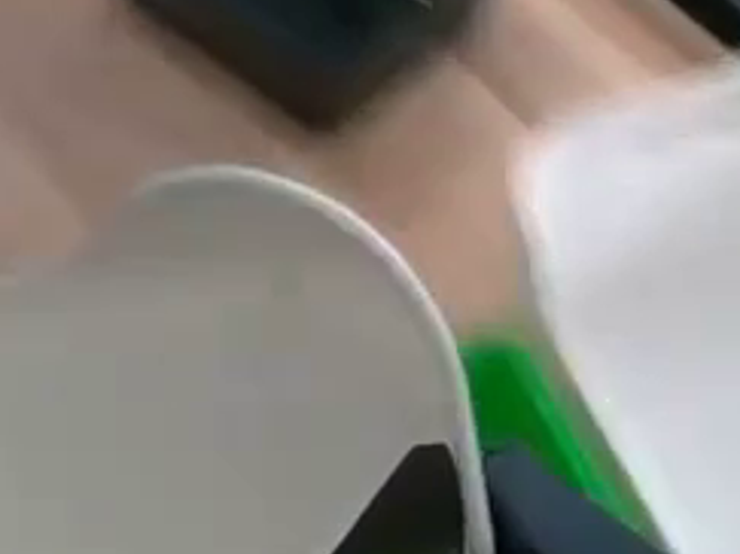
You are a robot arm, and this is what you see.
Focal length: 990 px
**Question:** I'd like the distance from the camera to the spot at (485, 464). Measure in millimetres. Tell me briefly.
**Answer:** Measured from the camera, the spot at (485, 464) is 99 mm away.

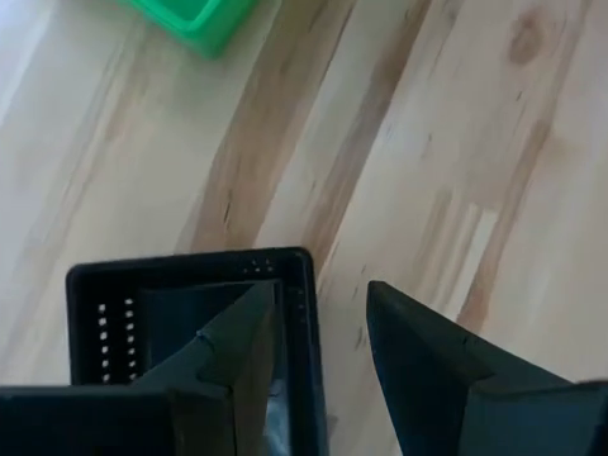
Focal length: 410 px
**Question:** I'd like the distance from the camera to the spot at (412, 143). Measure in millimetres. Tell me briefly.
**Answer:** Measured from the camera, the spot at (412, 143) is 259 mm away.

